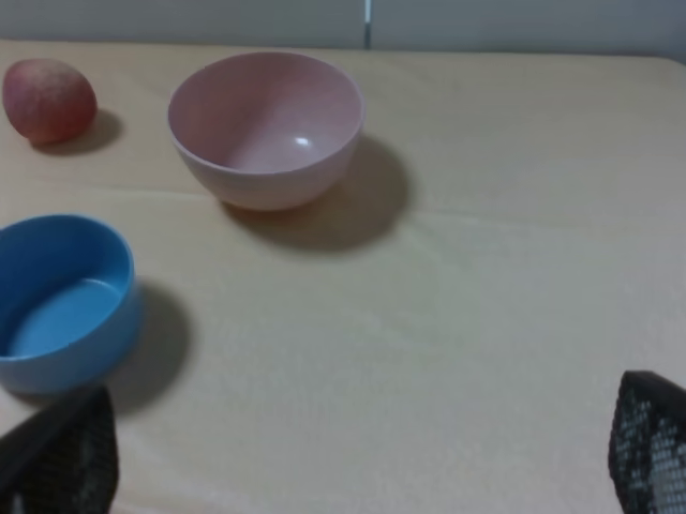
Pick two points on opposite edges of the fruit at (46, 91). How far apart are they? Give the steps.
True size ≈ 6.9 cm
Opposite edges: (38, 59), (60, 143)
Size in pixels = √((60 − 38)² + (143 − 59)²) = 87 px
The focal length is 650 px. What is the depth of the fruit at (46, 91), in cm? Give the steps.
Depth = focal length × true size / size in pixels = 650 × 6.9 / 87 = 51.6 cm
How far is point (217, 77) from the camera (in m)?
0.531
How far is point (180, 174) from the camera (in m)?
0.551
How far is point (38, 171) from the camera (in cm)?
55.2
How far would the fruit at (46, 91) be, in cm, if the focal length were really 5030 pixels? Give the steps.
Depth = focal length × true size / size in pixels = 5030 × 6.9 / 87 = 398.9 cm
